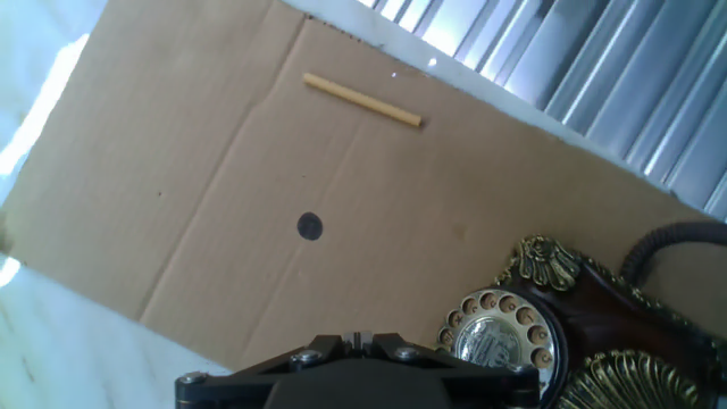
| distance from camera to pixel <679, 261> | 41.9 cm. |
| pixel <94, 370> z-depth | 42.2 cm. |
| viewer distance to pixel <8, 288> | 42.0 cm. |
